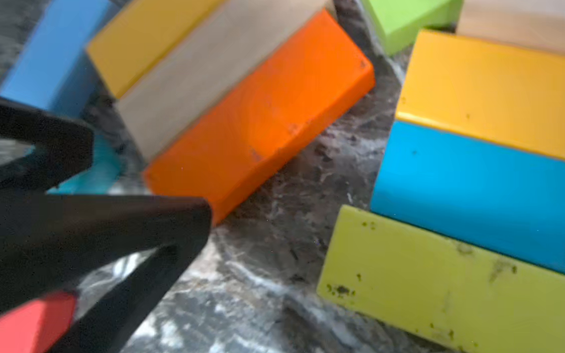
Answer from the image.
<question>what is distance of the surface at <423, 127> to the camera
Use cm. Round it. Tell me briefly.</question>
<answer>The distance between the lens and the surface at <423, 127> is 10 cm.</answer>
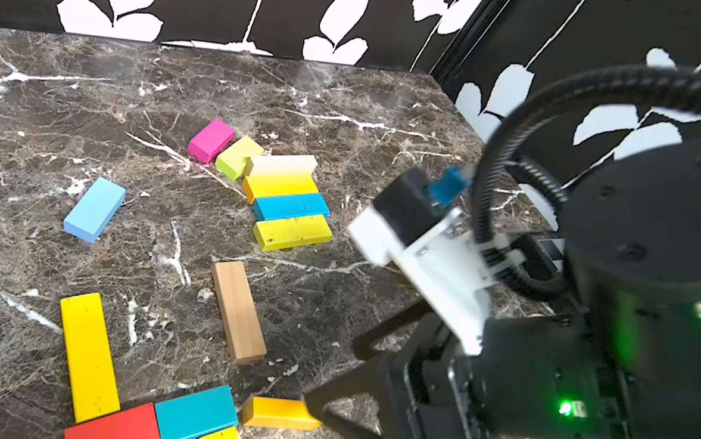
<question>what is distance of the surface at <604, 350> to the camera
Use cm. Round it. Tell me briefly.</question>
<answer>The distance between the lens and the surface at <604, 350> is 20 cm.</answer>
